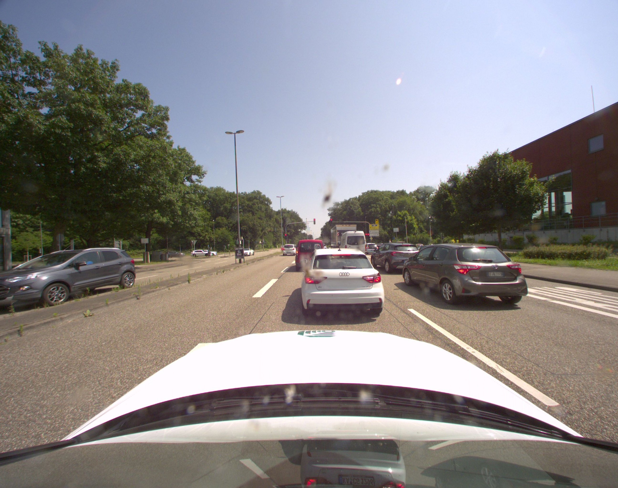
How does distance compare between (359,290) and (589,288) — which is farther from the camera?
(589,288)

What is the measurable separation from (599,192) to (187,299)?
33.0m

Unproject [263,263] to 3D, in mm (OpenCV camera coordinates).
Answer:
(-4009, 1679, 18764)

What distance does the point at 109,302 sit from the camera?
18.6ft

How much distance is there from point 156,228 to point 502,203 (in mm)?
43876

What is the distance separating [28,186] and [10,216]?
9663 mm

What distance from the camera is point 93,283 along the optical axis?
7744 millimetres

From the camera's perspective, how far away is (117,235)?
1320 inches

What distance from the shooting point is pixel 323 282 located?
458cm

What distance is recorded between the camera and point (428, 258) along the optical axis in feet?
22.5

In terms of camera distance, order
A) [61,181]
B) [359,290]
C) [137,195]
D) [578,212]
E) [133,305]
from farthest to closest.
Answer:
[578,212], [137,195], [61,181], [133,305], [359,290]

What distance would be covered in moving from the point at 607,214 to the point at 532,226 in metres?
7.23

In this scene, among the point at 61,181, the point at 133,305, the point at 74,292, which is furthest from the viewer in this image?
the point at 61,181

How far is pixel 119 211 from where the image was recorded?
750 inches

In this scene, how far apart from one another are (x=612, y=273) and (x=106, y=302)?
55.7ft

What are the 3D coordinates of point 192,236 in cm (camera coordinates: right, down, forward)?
(-3977, -186, 7599)

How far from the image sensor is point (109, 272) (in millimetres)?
8361

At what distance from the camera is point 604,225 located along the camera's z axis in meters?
20.5

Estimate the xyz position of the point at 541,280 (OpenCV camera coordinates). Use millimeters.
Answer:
(9002, 1488, 9140)

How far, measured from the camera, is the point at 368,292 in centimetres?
447

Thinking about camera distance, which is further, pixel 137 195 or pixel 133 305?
pixel 137 195

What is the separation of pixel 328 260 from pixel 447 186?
77.5ft
